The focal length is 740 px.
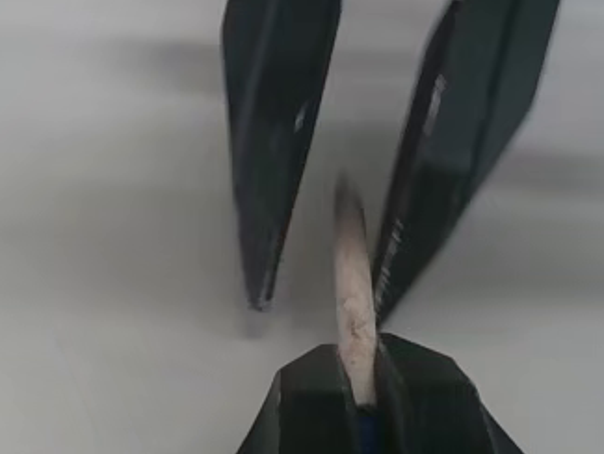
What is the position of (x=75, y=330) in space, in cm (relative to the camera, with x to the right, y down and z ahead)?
(-3.7, 1.7, 11.7)

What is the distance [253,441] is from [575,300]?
0.238 ft

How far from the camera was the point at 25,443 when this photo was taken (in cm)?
10.3

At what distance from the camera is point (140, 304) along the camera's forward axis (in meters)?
0.121

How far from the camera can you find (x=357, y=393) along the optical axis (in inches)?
3.44

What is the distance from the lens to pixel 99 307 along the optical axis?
4.74 inches

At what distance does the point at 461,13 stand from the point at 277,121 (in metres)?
0.030

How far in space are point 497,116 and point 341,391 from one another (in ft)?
0.154

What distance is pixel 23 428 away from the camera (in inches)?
4.13

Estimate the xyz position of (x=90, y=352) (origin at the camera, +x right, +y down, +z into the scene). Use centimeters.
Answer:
(-3.4, 2.0, 11.4)

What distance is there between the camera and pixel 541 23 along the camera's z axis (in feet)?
0.345

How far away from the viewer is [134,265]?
12.7 centimetres

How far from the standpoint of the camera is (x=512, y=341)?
0.380 feet

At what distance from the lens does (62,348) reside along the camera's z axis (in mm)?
115

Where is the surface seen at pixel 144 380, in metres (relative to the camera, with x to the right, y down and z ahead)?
(-0.025, 0.024, 0.111)
